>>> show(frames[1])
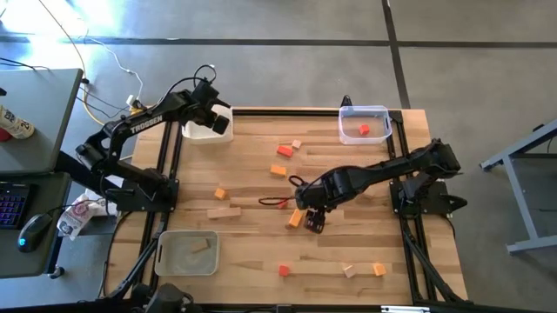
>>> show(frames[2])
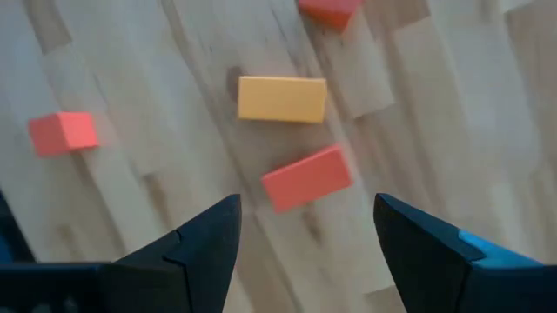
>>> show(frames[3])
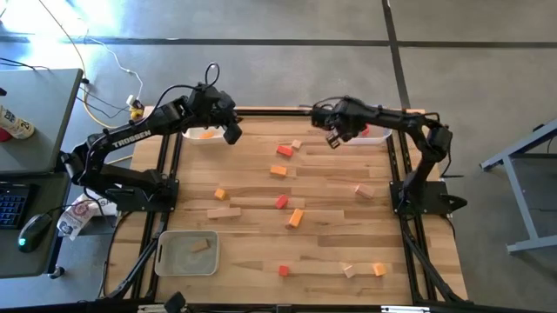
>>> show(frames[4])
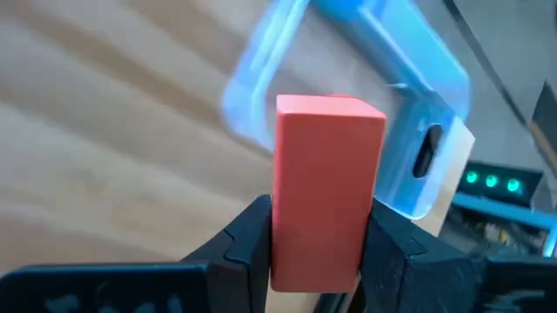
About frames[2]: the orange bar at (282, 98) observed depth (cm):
19.3
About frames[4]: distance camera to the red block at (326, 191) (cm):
8.0
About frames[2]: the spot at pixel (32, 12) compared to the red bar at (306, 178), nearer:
red bar at (306, 178)
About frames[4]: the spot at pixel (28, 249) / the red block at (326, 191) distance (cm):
19.8
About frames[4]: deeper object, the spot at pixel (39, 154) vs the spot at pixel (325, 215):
spot at pixel (39, 154)
